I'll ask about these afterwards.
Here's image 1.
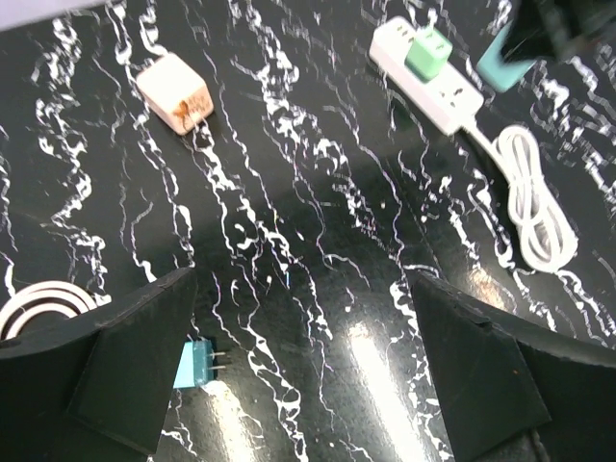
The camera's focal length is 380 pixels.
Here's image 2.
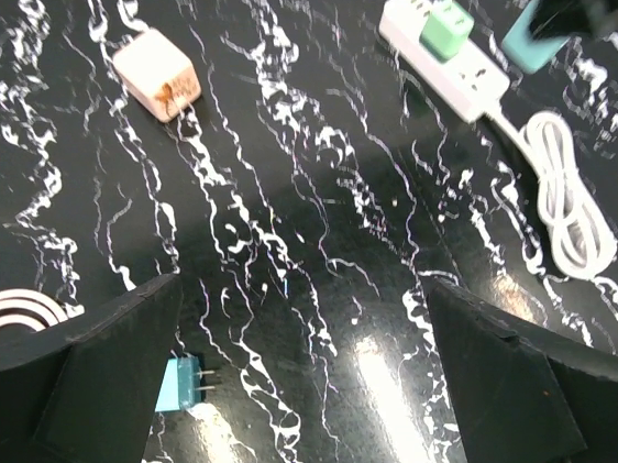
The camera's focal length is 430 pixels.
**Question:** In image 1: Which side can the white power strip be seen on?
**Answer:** right

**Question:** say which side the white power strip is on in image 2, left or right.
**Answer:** right

